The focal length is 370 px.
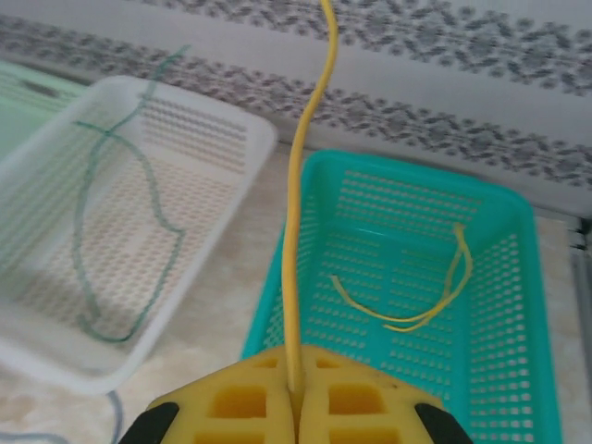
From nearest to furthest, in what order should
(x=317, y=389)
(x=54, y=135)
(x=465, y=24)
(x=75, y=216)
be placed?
(x=317, y=389)
(x=465, y=24)
(x=54, y=135)
(x=75, y=216)

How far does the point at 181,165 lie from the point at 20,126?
278mm

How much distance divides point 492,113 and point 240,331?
41.7cm

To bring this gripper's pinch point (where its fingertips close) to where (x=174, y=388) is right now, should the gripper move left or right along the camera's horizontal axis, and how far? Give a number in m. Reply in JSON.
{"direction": "left", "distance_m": 0.130}

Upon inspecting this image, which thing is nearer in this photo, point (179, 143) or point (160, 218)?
point (160, 218)

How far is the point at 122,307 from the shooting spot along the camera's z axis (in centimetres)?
42.1

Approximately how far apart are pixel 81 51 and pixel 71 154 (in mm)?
226

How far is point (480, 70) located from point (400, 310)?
0.984 ft

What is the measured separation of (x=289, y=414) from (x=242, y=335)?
37.3 centimetres

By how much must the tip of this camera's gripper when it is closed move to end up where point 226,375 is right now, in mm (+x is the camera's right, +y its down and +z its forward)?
(-15, -5, -20)

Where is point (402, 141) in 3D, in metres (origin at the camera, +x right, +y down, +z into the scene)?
(0.159, -0.127, 0.542)

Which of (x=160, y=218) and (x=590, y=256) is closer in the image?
(x=160, y=218)

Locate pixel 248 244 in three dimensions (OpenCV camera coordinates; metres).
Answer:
(-0.063, 0.025, 0.481)

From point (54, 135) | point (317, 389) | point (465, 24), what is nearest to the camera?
point (317, 389)

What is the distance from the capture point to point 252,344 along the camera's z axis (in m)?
0.310

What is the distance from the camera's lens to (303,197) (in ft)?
1.318

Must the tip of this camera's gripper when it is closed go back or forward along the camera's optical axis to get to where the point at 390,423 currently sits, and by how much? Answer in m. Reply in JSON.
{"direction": "back", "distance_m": 0.035}

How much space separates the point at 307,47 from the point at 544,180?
389mm

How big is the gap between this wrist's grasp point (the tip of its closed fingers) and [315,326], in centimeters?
34.0

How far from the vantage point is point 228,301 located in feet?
1.438

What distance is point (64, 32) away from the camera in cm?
55.3

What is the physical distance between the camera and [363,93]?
497 millimetres

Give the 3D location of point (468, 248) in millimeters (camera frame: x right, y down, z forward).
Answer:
(222, 29, 467)

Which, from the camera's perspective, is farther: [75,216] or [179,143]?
[179,143]

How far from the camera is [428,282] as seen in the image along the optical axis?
1.509 feet

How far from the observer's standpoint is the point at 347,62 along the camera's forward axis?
0.465 m

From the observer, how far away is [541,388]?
0.302m
